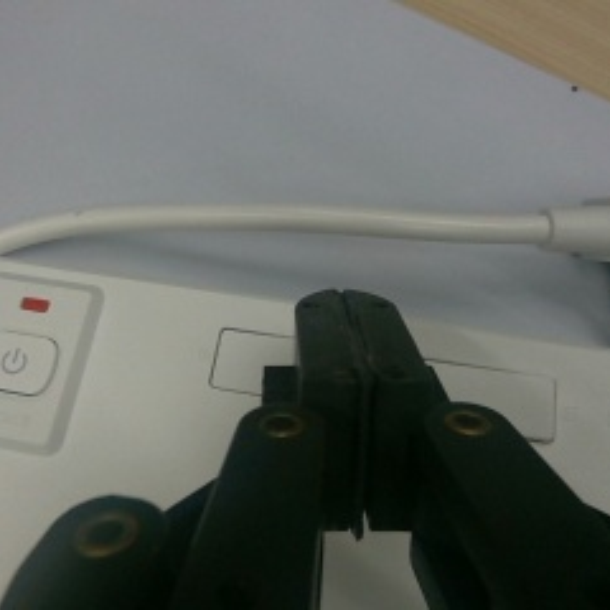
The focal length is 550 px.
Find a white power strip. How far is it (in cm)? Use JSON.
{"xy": [102, 377], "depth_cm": 12.3}
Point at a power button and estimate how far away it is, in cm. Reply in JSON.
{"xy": [16, 357], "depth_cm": 12.3}
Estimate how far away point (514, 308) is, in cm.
15.1
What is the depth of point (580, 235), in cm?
12.9
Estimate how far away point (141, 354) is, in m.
0.124
